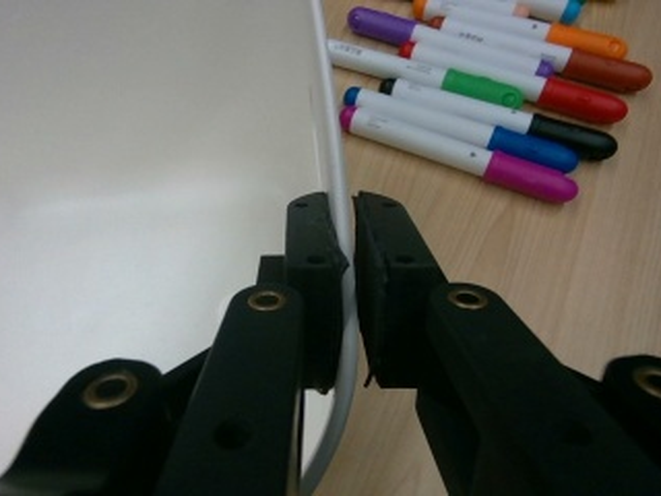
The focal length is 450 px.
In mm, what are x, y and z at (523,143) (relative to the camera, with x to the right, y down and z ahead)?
(103, -56, 242)

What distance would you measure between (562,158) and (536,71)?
0.207ft

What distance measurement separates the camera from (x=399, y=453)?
0.195 meters

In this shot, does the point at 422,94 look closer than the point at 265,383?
No

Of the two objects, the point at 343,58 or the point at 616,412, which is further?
the point at 343,58

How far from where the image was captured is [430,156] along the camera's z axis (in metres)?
0.253

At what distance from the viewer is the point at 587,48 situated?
26.9 cm

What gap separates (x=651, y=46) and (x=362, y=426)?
29.9 cm

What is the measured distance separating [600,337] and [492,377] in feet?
0.633

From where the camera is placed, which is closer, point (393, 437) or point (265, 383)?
point (265, 383)

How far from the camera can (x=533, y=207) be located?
246 mm

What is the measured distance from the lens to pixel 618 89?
27.4 centimetres

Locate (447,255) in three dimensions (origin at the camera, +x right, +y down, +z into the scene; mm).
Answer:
(60, 4, 233)

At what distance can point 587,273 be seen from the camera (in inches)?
9.12

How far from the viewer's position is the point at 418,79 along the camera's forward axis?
27.0 centimetres

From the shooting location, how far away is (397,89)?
26.4 centimetres

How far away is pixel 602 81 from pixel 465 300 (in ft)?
0.823

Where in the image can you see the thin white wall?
(85, 156)
